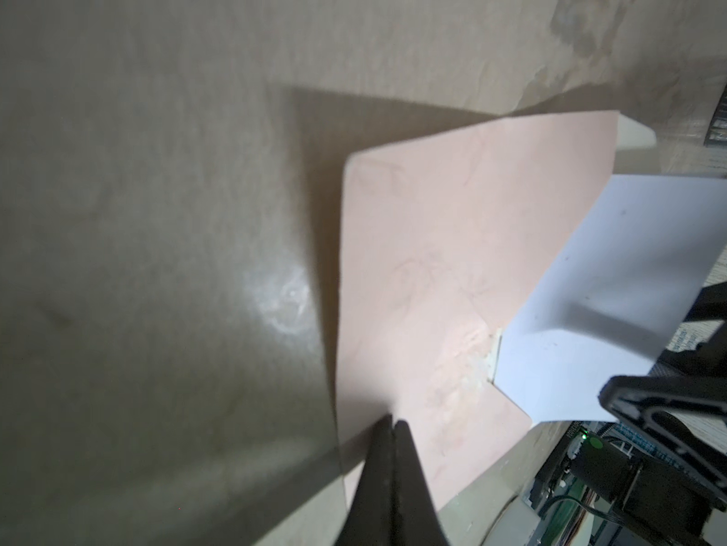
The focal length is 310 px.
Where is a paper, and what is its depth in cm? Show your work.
Location: (592, 328)
Edge pixels: (530, 416), (697, 178)
Span in the image = sqrt((697 - 530)^2 + (416 - 178)^2) = 291 px
Actual span ≈ 12.3 cm
Distance = focal length * actual span / span in the image = 310 * 12.3 / 291 = 13.1 cm
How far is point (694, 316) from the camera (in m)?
0.13
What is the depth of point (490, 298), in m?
0.10
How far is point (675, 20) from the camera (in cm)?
14.3
